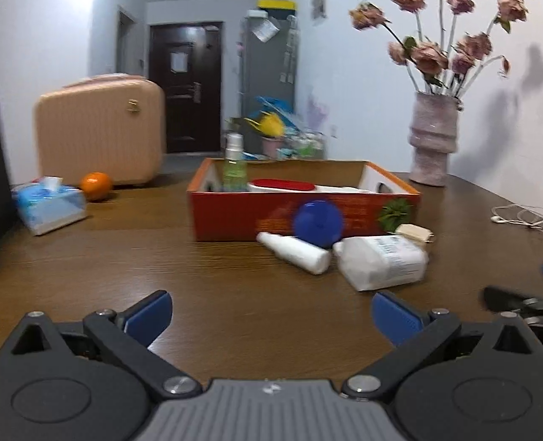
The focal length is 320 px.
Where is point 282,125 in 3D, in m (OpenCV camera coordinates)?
(0.094, -0.853, 2.731)

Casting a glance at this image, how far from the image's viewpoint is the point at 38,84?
2140 millimetres

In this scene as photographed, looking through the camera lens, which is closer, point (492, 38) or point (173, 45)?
point (492, 38)

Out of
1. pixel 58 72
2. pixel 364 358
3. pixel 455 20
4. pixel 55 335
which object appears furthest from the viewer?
pixel 58 72

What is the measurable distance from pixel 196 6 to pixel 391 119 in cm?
420.2

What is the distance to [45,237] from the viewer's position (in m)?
0.413

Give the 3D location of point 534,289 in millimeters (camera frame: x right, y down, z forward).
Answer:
(350, 95, 304)

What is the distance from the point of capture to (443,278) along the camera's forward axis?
34.7 cm

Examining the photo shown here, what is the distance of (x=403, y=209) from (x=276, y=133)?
2.430 metres

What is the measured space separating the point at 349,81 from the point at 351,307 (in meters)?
1.771

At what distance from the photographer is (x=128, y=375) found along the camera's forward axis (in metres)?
0.059

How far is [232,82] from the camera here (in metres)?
4.531

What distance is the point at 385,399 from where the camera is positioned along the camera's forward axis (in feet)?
0.190

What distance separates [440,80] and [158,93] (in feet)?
2.205

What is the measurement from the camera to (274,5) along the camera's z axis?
2.807 meters

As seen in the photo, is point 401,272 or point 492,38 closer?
point 401,272

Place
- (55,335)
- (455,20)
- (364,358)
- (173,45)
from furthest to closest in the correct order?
(173,45) → (455,20) → (364,358) → (55,335)

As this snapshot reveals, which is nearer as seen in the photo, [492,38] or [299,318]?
[299,318]

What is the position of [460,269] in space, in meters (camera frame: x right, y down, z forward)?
(0.252, 0.066, 0.364)

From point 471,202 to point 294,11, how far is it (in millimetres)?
3075

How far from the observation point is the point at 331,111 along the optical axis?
2.110 m

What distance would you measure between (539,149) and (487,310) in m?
0.573

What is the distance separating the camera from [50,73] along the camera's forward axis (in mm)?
2133
